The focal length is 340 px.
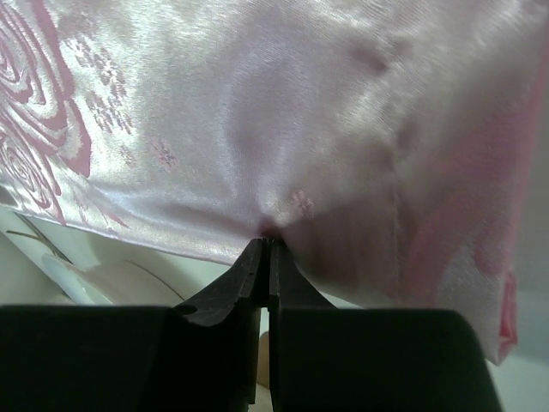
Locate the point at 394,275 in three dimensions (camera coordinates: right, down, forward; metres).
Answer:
(0.038, 0.025, 0.115)

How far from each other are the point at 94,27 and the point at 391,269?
139 mm

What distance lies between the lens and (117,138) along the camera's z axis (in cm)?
16.2

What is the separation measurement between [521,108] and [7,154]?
312mm

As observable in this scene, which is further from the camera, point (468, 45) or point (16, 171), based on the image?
point (16, 171)

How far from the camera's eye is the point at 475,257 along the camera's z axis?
92mm

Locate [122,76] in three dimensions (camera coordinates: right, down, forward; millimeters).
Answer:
(-64, -50, 133)

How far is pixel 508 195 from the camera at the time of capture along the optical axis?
0.078 m

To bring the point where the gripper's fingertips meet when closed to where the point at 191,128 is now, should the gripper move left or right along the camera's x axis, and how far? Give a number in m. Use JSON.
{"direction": "left", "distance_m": 0.029}

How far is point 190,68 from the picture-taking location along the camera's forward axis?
112 millimetres

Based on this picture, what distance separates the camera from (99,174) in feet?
0.635

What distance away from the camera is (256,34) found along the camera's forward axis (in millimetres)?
92

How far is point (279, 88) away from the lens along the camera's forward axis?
99 mm

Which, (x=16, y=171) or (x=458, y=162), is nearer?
(x=458, y=162)

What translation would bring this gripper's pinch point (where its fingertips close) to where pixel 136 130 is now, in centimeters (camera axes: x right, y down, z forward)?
(-6.0, -5.2, 0.2)

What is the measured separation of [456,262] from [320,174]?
0.048 m

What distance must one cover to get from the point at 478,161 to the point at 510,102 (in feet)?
0.048

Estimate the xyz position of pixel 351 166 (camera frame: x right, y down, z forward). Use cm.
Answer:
(2.0, -1.1, 10.0)

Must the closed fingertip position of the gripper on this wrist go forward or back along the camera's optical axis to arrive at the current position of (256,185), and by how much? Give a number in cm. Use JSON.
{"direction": "back", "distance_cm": 2.0}

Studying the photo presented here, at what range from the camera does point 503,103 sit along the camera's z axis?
6.8 cm

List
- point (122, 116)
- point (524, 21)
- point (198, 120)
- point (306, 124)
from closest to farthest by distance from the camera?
point (524, 21) < point (306, 124) < point (198, 120) < point (122, 116)

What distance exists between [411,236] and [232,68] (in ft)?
0.245

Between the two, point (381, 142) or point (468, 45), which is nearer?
point (468, 45)

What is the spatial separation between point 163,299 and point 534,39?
26.9cm

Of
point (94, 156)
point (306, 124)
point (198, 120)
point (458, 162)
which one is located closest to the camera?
point (458, 162)

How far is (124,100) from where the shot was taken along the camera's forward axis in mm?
142

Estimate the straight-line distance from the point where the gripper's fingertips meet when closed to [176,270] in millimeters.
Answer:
123
